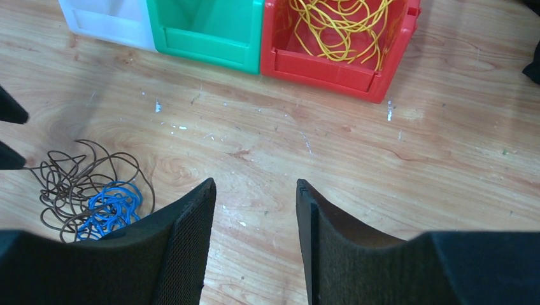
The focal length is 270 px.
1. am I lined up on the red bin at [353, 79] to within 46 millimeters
nope
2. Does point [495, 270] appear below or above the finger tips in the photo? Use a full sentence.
In the photo, point [495, 270] is below the finger tips.
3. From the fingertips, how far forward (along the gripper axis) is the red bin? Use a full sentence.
To be level with the red bin, the gripper must still advance 127 millimeters.
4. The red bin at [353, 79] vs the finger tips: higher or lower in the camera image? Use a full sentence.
The red bin at [353, 79] is higher in the camera image.
